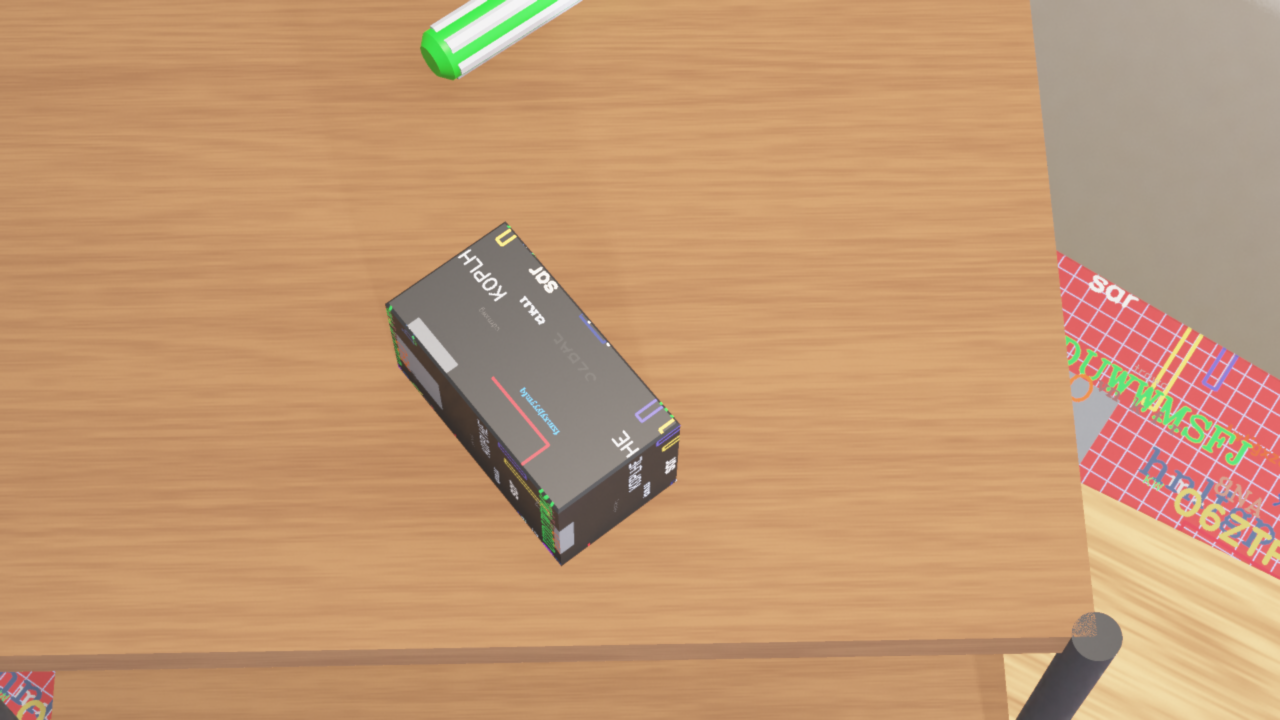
Q: Camera distance of the box at column 534, row 392? Tell me briefly.
A: Measured from the camera, the box at column 534, row 392 is 603 mm away.
Q: How much distance separates the camera from the spot at pixel column 171, row 115? Tell me briefly.
A: The z-distance from the camera to the spot at pixel column 171, row 115 is 684 mm.
Q: The spot at pixel column 854, row 126 — depth? Tell me briefly.
A: Looking through the camera, the spot at pixel column 854, row 126 is about 686 mm away.
